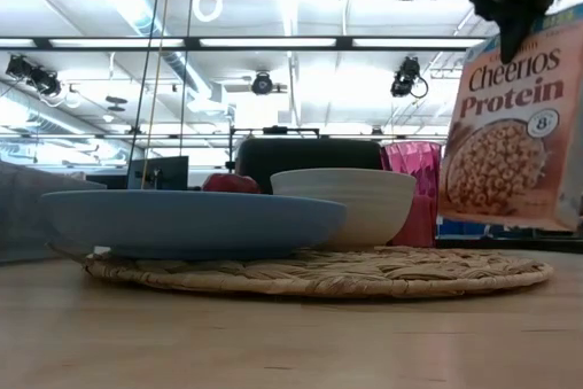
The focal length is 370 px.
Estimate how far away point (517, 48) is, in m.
0.56
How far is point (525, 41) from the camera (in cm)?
55.7
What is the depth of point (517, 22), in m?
0.55
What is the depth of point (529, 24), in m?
0.54
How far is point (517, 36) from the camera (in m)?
0.55
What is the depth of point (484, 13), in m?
0.62
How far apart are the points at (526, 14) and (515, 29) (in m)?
0.02
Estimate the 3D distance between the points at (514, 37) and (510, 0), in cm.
5.2
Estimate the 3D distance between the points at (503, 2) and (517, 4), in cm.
2.2
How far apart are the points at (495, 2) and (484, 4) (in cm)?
1.5
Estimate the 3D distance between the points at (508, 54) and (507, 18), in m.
0.05
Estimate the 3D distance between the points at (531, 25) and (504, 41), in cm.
4.0
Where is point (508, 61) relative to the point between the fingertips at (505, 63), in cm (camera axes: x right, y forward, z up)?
0.2, -0.7, 0.1
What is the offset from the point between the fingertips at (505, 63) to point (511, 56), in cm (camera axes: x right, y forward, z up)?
0.4, -0.9, 0.7
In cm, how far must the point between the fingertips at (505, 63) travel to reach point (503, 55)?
1.3
